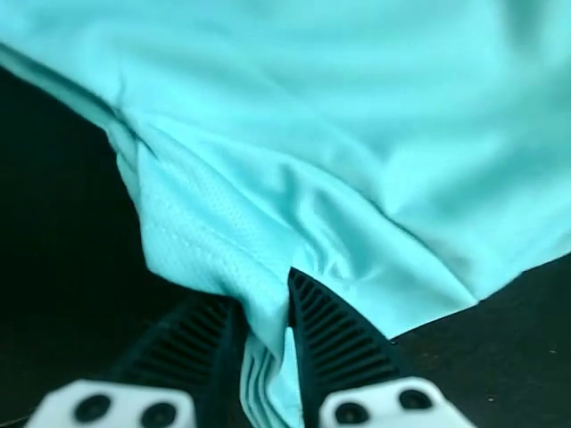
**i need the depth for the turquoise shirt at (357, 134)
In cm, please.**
14.5 centimetres

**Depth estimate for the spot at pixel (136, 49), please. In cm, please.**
12.6 centimetres

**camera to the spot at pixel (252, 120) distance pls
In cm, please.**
14.0 centimetres

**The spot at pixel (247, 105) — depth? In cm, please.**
13.8 centimetres

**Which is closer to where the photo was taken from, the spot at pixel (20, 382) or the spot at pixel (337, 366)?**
the spot at pixel (337, 366)

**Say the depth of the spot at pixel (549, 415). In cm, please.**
20.8 centimetres

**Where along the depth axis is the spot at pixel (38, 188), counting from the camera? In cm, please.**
14.9 centimetres

